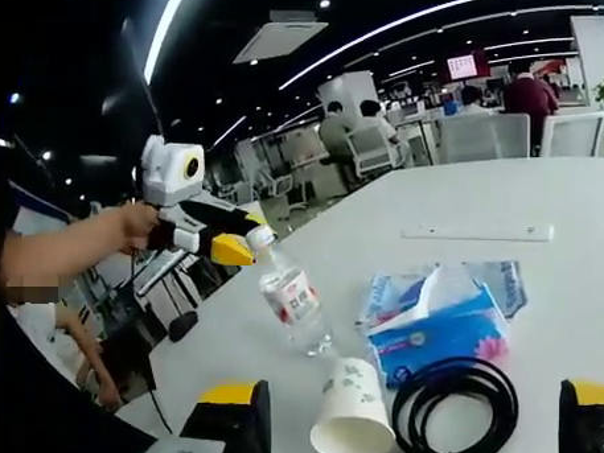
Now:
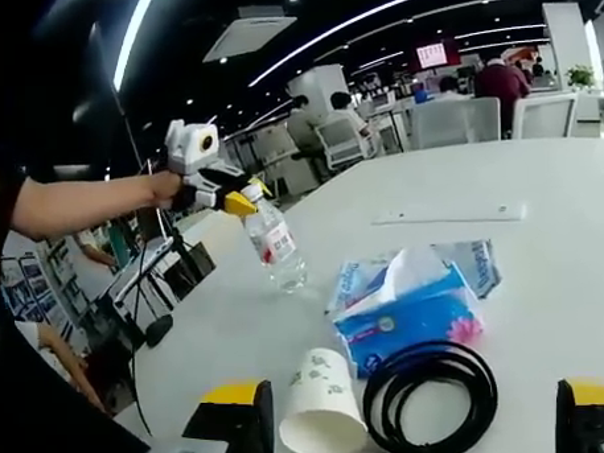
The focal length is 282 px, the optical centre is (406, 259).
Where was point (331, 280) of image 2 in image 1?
[362, 291]
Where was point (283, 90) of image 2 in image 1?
[313, 94]
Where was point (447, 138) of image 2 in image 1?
[476, 151]
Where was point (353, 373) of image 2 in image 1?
[383, 382]
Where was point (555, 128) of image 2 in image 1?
[583, 146]
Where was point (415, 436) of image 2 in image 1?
[439, 445]
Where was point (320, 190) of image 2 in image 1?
[347, 200]
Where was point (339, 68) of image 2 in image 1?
[368, 75]
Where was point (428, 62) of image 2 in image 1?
[459, 74]
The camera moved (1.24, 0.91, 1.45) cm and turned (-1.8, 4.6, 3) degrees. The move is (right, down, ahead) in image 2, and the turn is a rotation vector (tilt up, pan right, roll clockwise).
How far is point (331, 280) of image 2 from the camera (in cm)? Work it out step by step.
Match in image 1: (362, 291)
Lens distortion: small
With the camera's turn undone = (362, 291) rotated by (1.8, -4.6, -3) degrees = (340, 285)
Disparity in x = 340 - 331 = 9 px, too small to triangulate
Depth by eye ~ 43.5 cm
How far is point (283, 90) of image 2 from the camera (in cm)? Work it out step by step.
Match in image 1: (313, 94)
Lens distortion: too large to triangulate
Depth by eye ~ 422.8 cm
